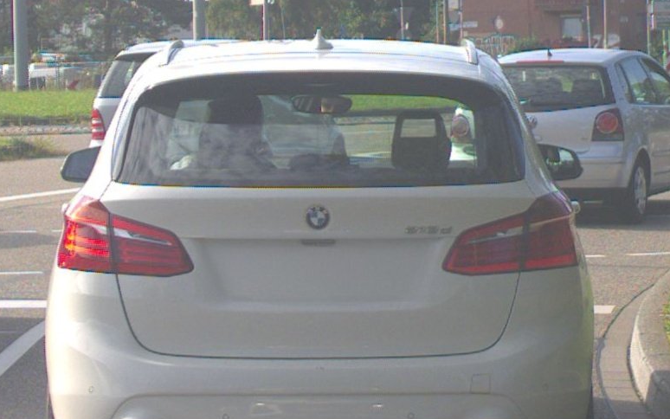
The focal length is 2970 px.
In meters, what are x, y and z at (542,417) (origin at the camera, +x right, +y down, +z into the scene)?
(0.62, 0.62, 8.92)

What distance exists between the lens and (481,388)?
888cm

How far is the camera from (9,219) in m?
25.8

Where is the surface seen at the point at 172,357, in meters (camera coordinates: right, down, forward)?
(-0.49, 0.44, 8.95)

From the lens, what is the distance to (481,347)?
29.4ft

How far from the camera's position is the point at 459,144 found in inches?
354

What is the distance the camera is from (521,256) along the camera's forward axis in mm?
8961

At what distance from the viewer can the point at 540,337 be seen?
9.01m

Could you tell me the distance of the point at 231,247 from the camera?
351 inches

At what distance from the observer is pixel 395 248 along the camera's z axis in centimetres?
891

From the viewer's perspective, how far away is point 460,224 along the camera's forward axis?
8.94 meters

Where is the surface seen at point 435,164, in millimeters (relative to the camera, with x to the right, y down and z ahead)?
(315, -139, 9297)
